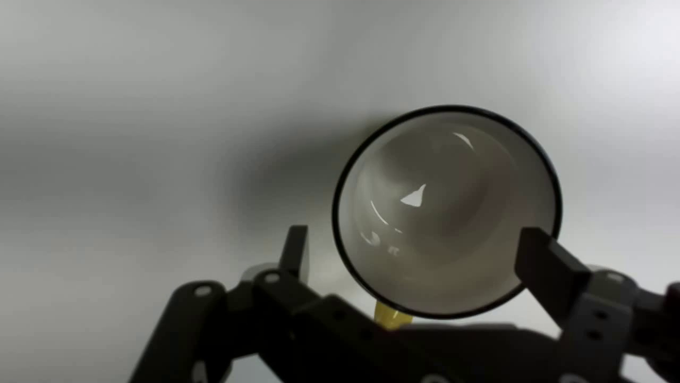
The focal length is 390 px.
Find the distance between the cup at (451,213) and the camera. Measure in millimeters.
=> 242 mm, roughly.
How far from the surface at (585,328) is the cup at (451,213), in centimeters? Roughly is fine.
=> It comes to 16 cm.
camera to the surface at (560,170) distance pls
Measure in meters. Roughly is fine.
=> That's 0.23 m.
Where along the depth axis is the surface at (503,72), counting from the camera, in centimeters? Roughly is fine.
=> That's 22 cm.
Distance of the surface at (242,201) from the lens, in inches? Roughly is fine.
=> 10 in.
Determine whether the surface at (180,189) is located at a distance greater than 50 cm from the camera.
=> no
